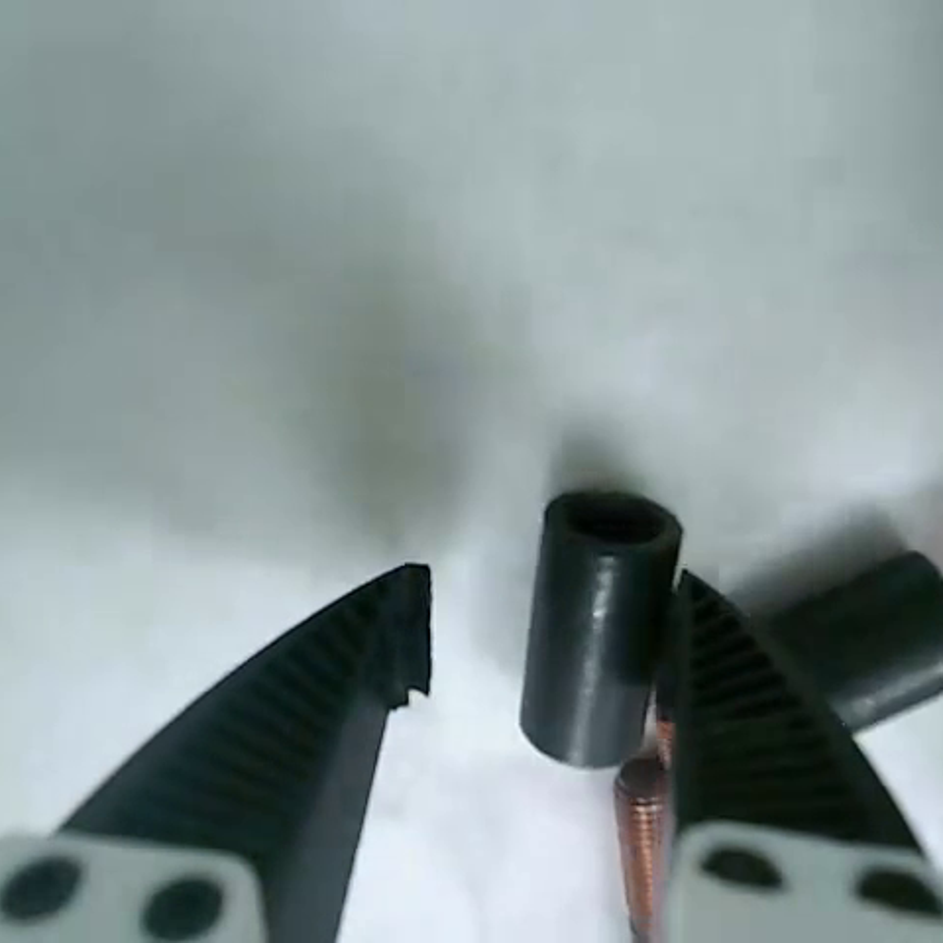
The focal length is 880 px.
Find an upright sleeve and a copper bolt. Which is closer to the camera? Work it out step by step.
Upright sleeve: pixel (604, 629), depth ≈ 11.1 cm
Copper bolt: pixel (643, 835), depth ≈ 13.6 cm
Compare the depths: 11.1 < 13.6
Closer: upright sleeve
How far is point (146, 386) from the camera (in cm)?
11.5
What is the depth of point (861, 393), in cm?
11.6
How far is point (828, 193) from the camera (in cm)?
10.6
